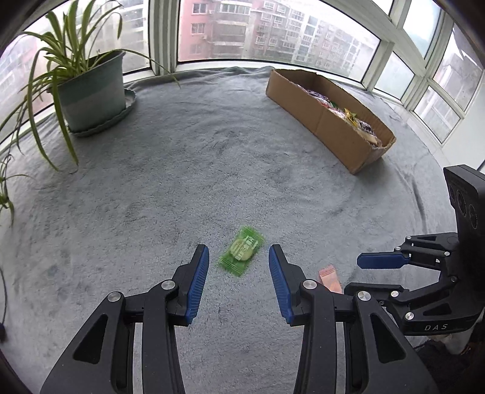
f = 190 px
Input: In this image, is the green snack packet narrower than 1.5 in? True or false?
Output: true
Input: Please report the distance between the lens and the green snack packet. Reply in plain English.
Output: Around 6.7 in.
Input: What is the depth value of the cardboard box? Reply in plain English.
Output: I'd say 10.0 in.
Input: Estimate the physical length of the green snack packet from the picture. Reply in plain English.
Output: Somewhere around 2.0 in.
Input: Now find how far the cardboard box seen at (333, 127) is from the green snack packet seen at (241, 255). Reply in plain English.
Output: Best guess: 9.4 in.
